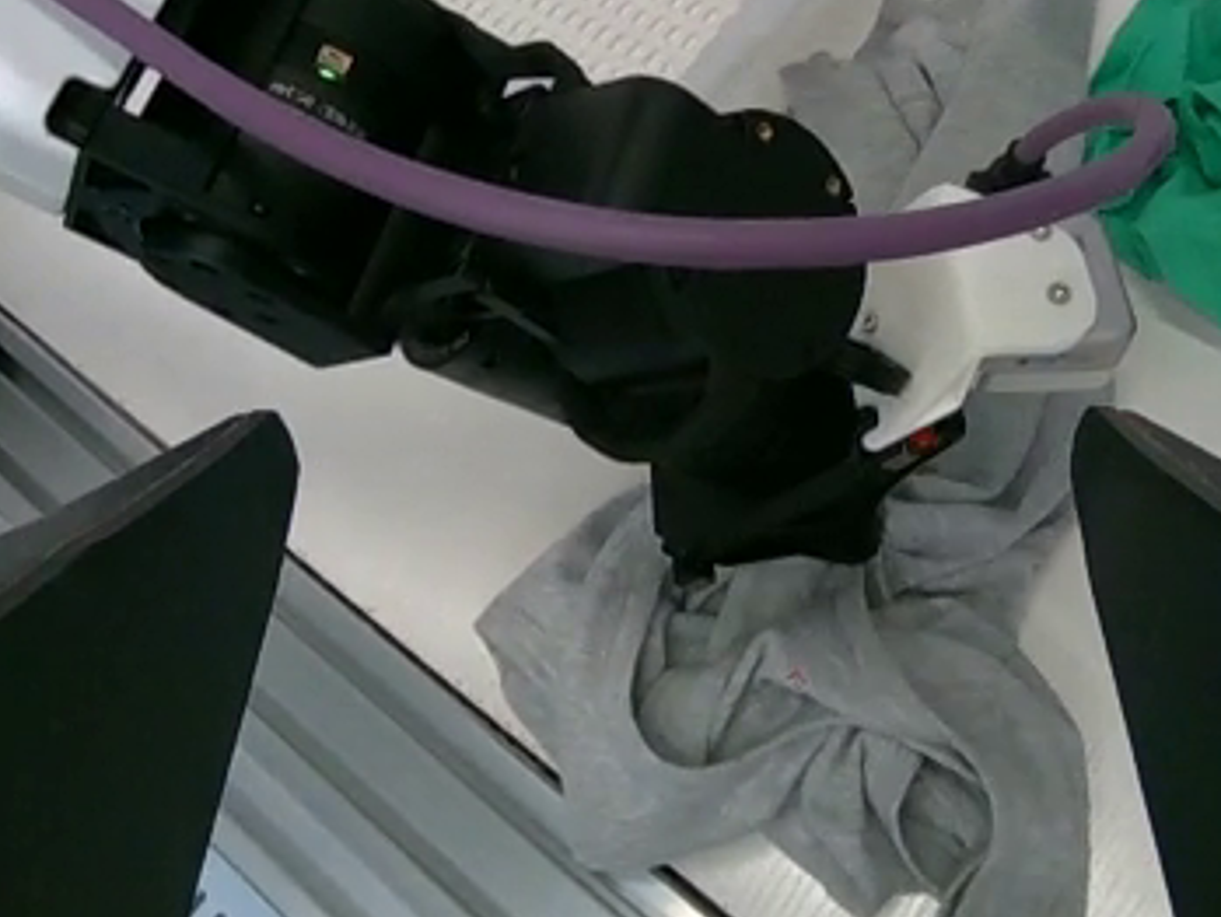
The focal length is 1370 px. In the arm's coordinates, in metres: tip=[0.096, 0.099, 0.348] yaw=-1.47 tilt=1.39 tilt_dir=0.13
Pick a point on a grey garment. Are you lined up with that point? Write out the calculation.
Grey garment: at (851, 715)
Going straight down, the gripper lands at: (861, 835)
Offset right in the image ≈ 0.000 m
Offset up in the image ≈ 0.032 m
Image right, in the arm's axes = (cos(yaw), sin(yaw)) = (cos(-1.47), sin(-1.47)) = (0.101, -0.995)
Image up, in the arm's axes = (-sin(yaw), cos(yaw)) = (0.995, 0.101)
Move = offset right × image right + offset up × image up = 0.000 × (0.101, -0.995) + 0.032 × (0.995, 0.101) = (0.032, 0.003) m
New position = tip + move = (0.096, 0.099) + (0.032, 0.003) = (0.128, 0.102) m
Length of the move = √(0.032² + 0.003²) = 0.032 m
Lined up (within 0.02 m)? 0.032 ≥ 0.02, so no
